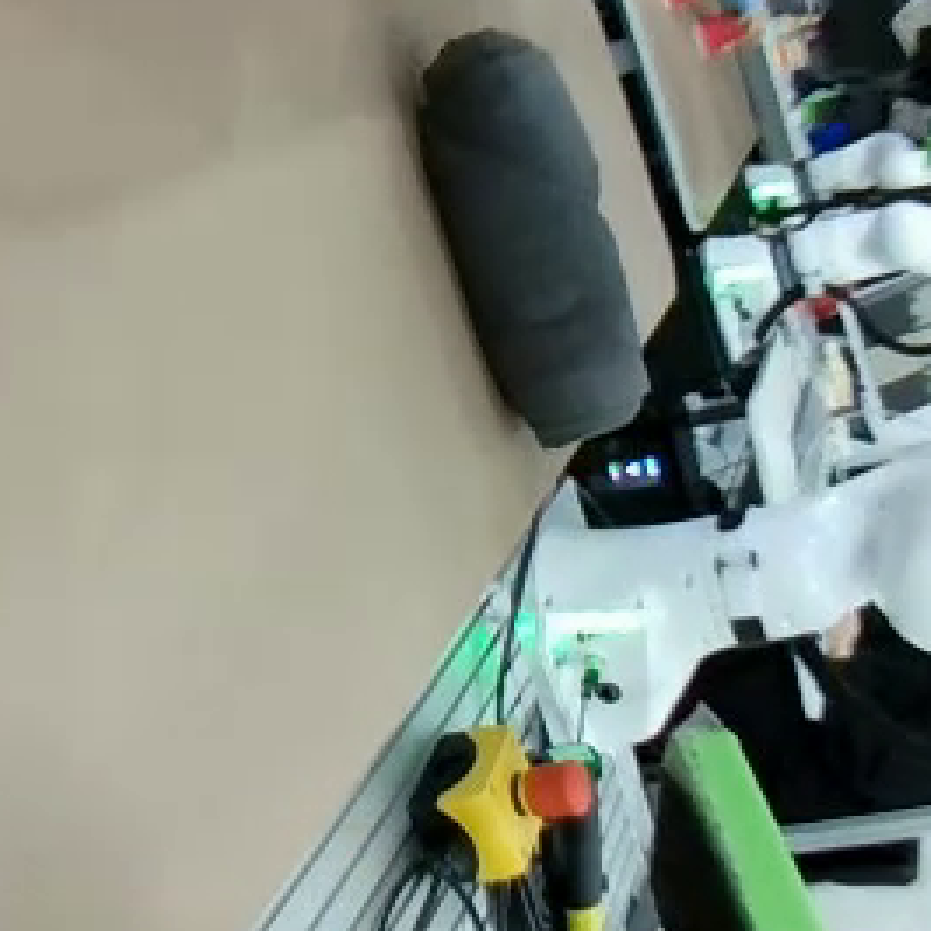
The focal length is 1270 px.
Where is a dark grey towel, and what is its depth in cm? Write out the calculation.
Position in the image: (537, 232)
Edge pixels: (468, 37), (594, 434)
Apparent size = √((594 - 468)² + (434 - 37)²) = 417 px
True size ≈ 21.0 cm
Distance from the camera = focal length × true size / apparent size = 1270 × 21.0 / 417 = 64.0 cm
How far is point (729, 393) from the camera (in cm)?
213.5
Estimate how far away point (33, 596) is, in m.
0.326
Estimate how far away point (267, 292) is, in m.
0.469
